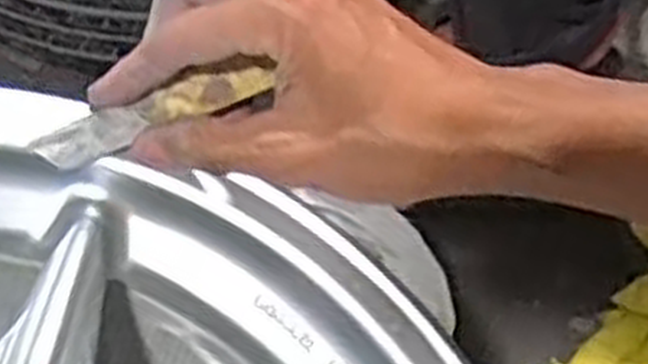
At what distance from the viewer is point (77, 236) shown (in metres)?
0.422

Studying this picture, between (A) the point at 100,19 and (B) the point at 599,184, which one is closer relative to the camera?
(B) the point at 599,184

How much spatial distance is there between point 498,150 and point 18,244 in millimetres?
199

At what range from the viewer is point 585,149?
37.6cm

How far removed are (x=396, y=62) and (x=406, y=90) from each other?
0.035ft

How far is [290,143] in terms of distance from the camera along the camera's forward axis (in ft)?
1.295

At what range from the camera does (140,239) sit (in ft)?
1.473

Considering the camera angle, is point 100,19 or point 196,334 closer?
point 196,334

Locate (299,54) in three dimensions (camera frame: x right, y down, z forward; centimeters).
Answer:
(-0.9, -4.4, 38.7)

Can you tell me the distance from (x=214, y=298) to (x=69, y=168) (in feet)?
0.260

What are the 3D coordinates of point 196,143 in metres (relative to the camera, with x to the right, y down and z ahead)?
(-0.047, -0.014, 0.414)

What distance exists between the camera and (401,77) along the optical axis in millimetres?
387

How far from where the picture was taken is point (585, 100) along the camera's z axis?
38.5 cm

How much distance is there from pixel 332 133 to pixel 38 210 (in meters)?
0.131

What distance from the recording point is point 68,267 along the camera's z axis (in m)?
0.412

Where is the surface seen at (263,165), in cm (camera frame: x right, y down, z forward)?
(-2.2, -0.6, 40.4)

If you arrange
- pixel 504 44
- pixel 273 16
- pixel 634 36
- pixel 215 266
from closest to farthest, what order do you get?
pixel 273 16
pixel 215 266
pixel 504 44
pixel 634 36

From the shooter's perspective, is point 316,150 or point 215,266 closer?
point 316,150

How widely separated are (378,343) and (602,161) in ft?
0.371

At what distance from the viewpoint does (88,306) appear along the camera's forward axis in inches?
16.49

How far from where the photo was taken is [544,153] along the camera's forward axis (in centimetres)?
37.9

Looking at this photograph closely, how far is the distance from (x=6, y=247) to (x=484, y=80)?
0.667 feet

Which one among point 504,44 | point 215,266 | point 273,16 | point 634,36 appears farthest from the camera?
point 634,36
